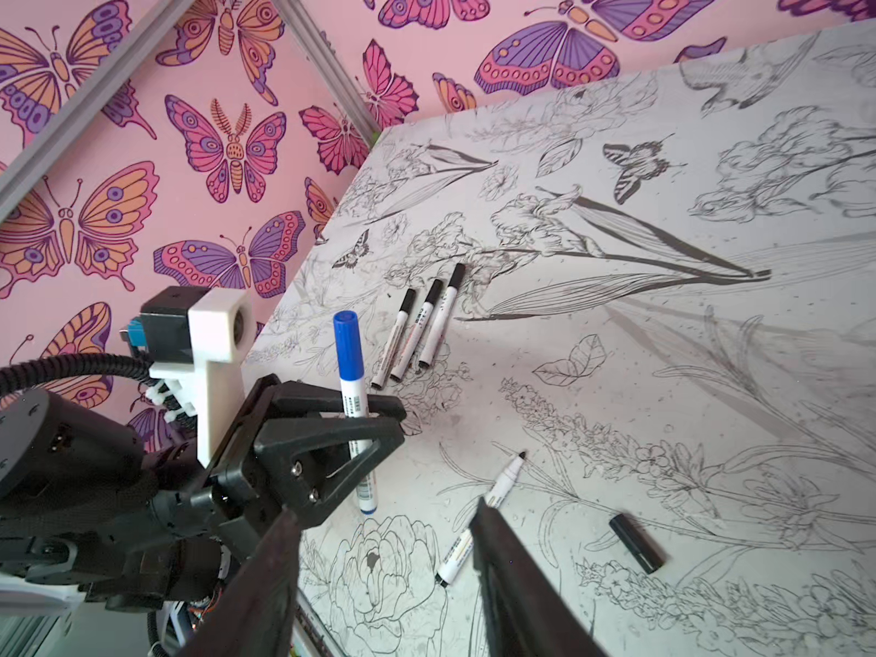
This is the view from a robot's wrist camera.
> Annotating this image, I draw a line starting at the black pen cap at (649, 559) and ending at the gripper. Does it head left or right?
left
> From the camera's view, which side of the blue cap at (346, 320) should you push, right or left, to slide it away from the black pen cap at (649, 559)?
right
